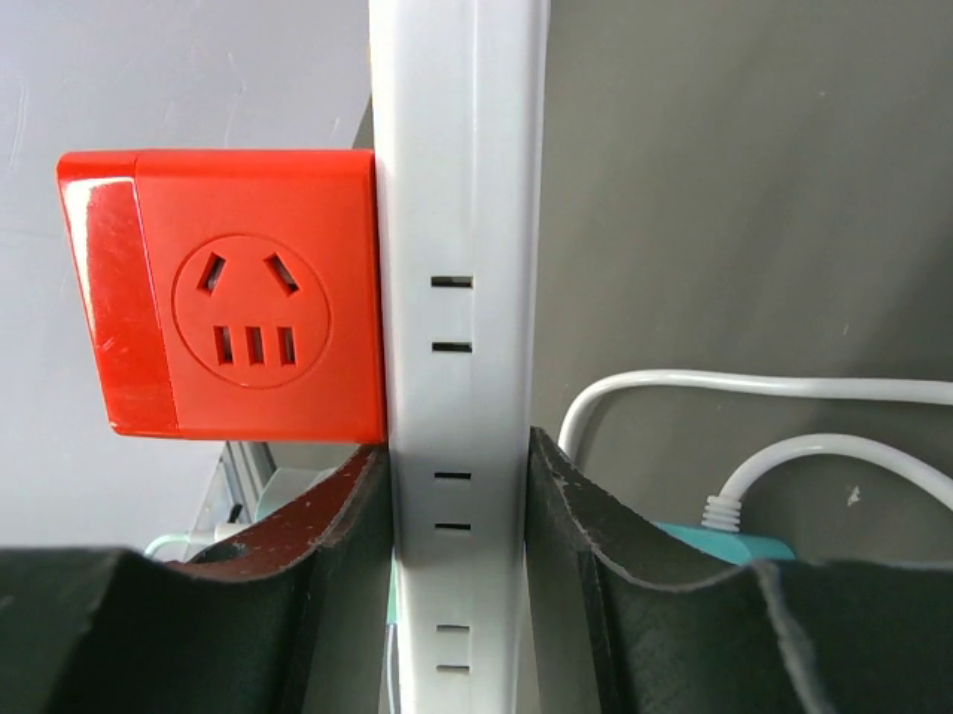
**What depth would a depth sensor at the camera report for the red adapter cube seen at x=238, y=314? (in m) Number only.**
0.117

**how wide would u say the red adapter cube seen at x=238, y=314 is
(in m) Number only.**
0.060

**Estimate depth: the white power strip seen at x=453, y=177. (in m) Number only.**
0.105

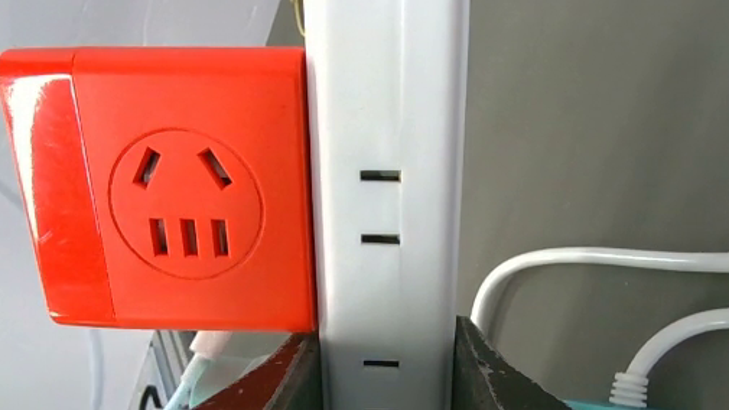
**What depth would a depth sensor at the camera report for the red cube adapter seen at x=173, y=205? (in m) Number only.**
0.117

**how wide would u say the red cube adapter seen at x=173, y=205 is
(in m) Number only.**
0.060

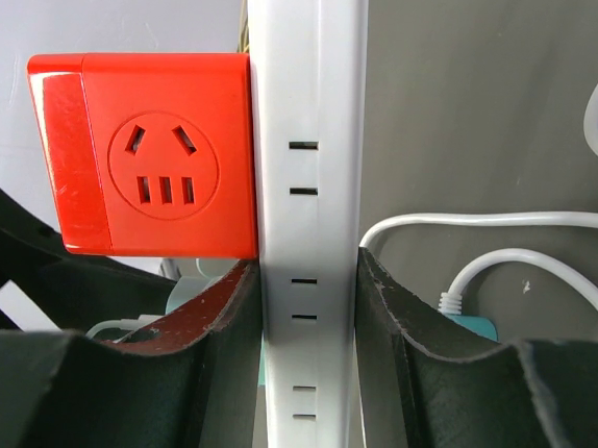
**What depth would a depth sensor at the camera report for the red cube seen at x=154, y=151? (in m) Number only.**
0.115

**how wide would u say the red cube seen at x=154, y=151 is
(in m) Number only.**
0.060

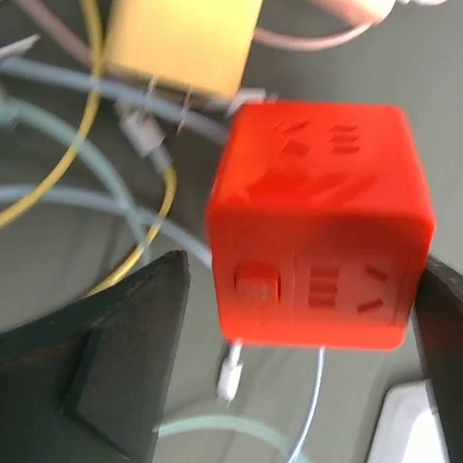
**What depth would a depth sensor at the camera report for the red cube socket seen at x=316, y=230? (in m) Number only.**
0.111

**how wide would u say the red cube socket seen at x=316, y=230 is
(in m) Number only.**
0.056

